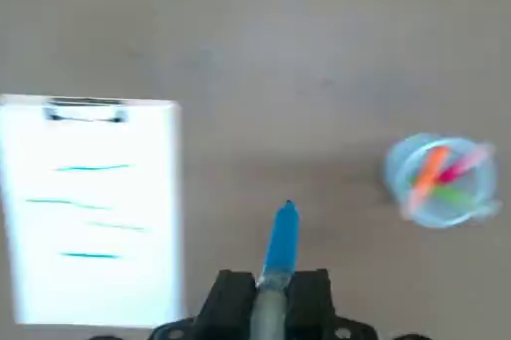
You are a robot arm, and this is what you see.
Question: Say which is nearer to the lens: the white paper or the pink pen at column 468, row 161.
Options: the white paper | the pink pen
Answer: the pink pen

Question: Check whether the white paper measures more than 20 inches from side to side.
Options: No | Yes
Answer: No

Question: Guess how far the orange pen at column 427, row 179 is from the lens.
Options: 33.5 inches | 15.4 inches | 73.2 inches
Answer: 15.4 inches

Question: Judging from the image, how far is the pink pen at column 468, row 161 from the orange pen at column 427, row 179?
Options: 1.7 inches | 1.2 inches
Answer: 1.7 inches

